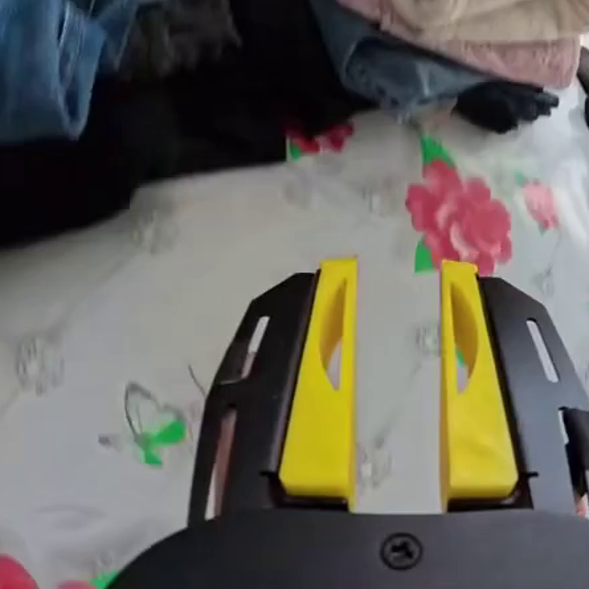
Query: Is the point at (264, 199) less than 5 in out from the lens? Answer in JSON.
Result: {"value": false}
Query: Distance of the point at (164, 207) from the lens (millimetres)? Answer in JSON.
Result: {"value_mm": 239}
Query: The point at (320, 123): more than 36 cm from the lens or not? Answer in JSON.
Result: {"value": false}
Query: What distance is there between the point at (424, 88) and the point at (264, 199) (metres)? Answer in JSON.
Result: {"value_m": 0.143}
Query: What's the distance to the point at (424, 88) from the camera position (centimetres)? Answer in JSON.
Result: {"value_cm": 23.4}
